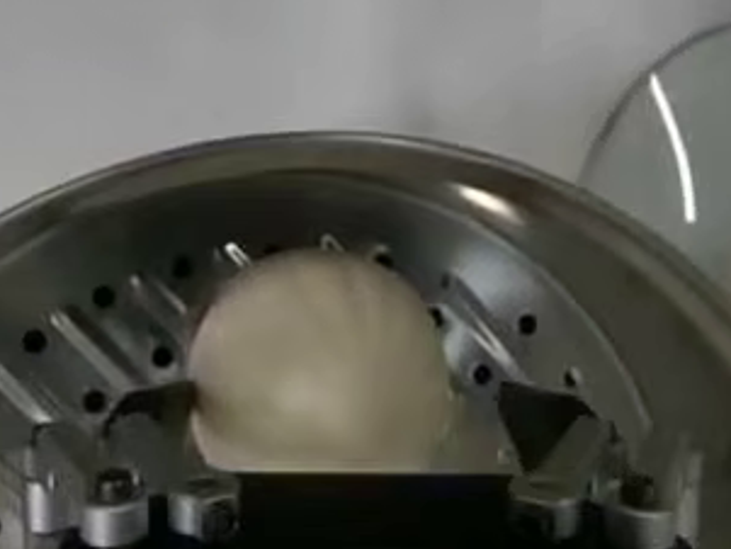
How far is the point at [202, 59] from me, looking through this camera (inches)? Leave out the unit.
14.7

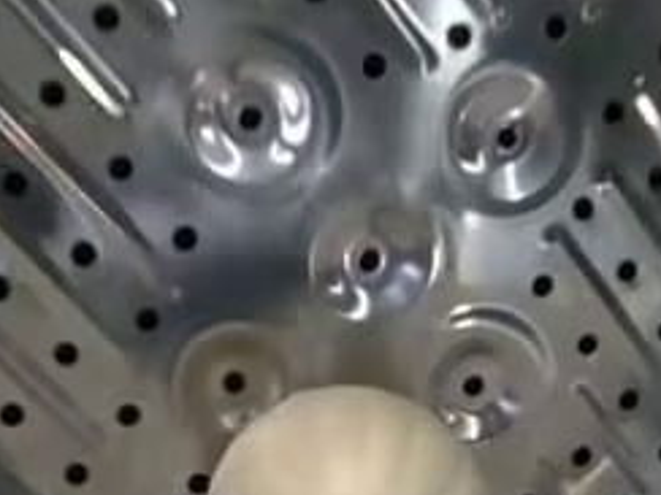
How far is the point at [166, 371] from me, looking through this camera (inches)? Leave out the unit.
10.5

